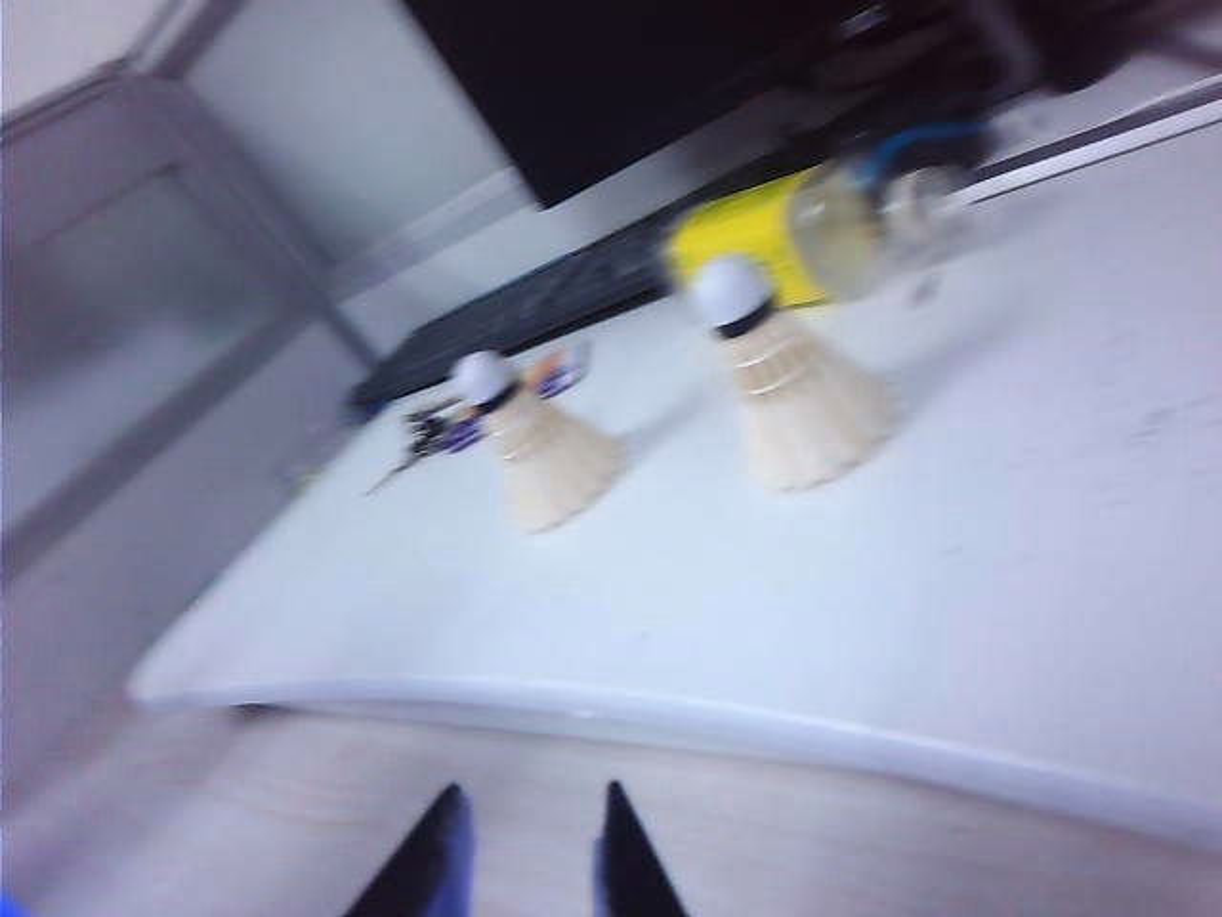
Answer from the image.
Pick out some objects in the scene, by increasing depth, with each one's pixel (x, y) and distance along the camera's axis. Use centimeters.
- white shuttlecock: [810, 415]; 31.0 cm
- yellow bottle: [818, 235]; 40.6 cm
- white shuttlecock: [556, 465]; 41.2 cm
- black monitor: [575, 92]; 55.2 cm
- black keyboard: [625, 270]; 59.2 cm
- bunch of keys: [428, 428]; 63.6 cm

